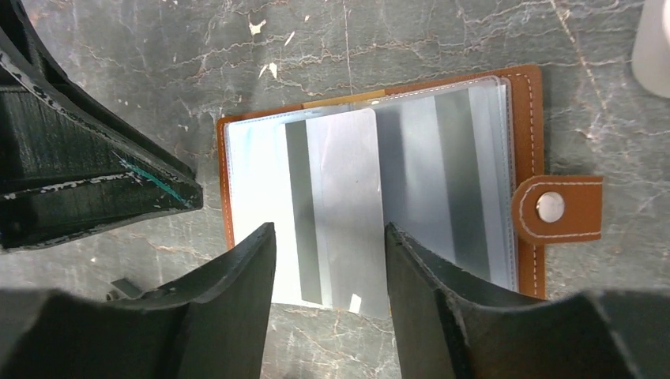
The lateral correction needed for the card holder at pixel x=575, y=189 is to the right.
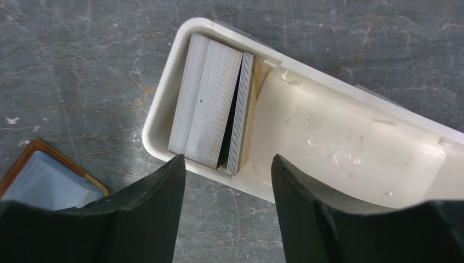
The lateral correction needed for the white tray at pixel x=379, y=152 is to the right.
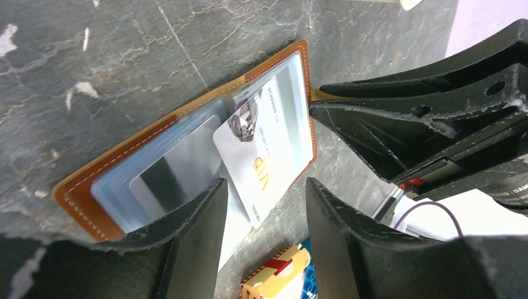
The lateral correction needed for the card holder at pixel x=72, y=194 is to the left.
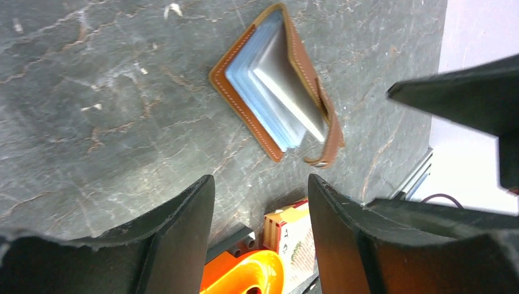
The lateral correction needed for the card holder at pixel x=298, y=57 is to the right.
